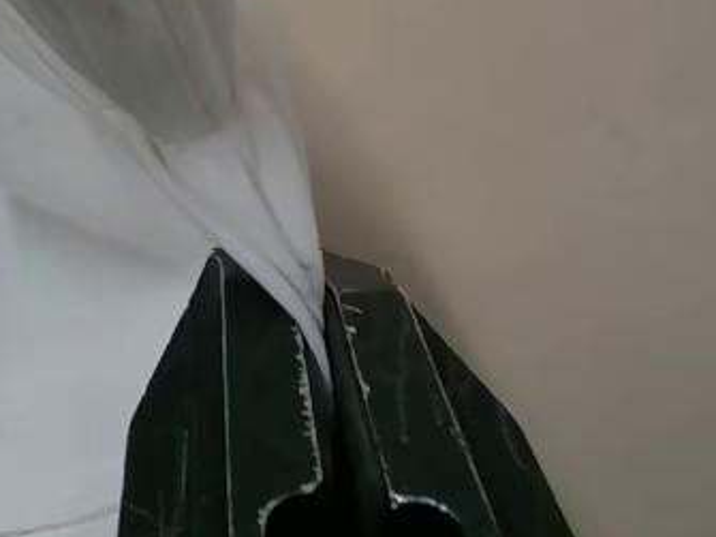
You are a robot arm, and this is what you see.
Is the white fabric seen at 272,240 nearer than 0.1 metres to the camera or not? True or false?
True.
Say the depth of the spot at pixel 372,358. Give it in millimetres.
68 millimetres.
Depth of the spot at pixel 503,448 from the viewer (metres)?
0.066 metres.
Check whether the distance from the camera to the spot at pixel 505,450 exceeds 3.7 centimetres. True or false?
True.
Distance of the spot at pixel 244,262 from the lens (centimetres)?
7.5 centimetres.
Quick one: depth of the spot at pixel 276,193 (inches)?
3.1 inches.
